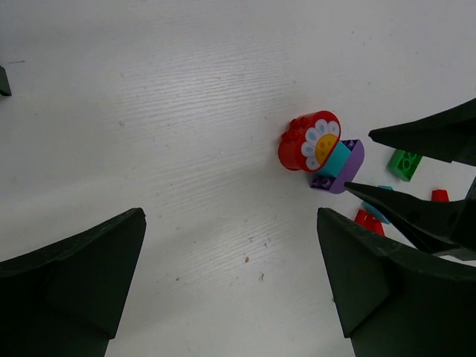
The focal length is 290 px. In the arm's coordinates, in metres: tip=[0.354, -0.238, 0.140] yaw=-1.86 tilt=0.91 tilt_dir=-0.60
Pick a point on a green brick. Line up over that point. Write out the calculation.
Green brick: pixel (404, 163)
Going straight down, the gripper lands at: (184, 195)
Error right in the picture ~ 0.268 m
Error up in the picture ~ 0.031 m
Picture right, in the arm's axes = (cos(yaw), sin(yaw)) = (cos(-1.86), sin(-1.86)) = (-0.285, -0.958)
Picture up, in the arm's axes = (-sin(yaw), cos(yaw)) = (0.958, -0.285)
Move = error right * picture right + error up * picture up = 0.268 * (-0.285, -0.958) + 0.031 * (0.958, -0.285) = (-0.047, -0.266) m
New position = tip + move = (0.354, -0.238) + (-0.047, -0.266) = (0.307, -0.504) m
Distance to move = sqrt((-0.047)**2 + (-0.266)**2) = 0.270 m
Lined up already (within 0.02 m)? 0.270 >= 0.02, so no
